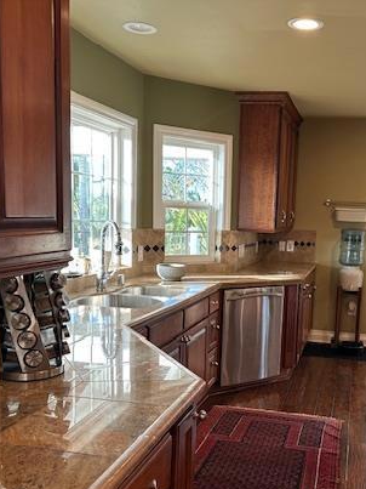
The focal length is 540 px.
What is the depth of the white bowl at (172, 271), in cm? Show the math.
Edges: (155, 271), (185, 271)
Actual size ~ 21.8 cm
Apparent size = 185 - 155 = 30 px
Distance = focal length * actual size / apparent size = 540 * 21.8 / 30 = 392.4 cm
